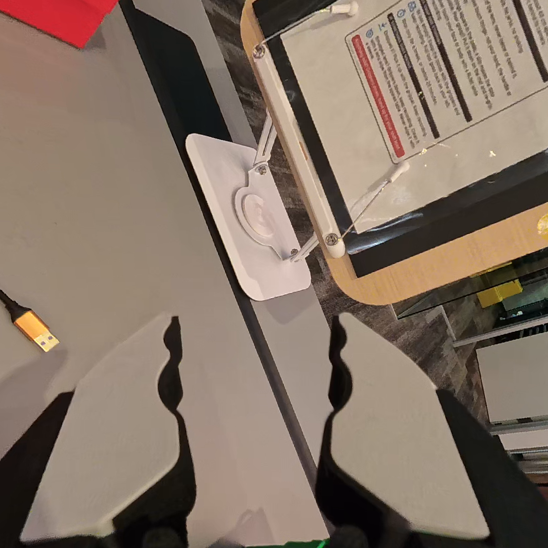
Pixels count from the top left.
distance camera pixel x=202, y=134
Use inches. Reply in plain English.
In camera coordinates, pixel x=202, y=134 has a depth of 20.3 inches.
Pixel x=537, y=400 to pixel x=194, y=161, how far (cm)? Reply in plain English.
From pixel x=537, y=400 to pixel x=194, y=161 it is 426.2 centimeters.
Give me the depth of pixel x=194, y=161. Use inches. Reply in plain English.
The depth of pixel x=194, y=161 is 18.6 inches.
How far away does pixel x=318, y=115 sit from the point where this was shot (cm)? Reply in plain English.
Relative to the camera, pixel x=318, y=115 sits at a depth of 38.2 centimeters.
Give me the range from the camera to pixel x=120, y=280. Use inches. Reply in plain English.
Relative to the camera, pixel x=120, y=280 sits at a depth of 12.9 inches.
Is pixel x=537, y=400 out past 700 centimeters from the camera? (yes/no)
No
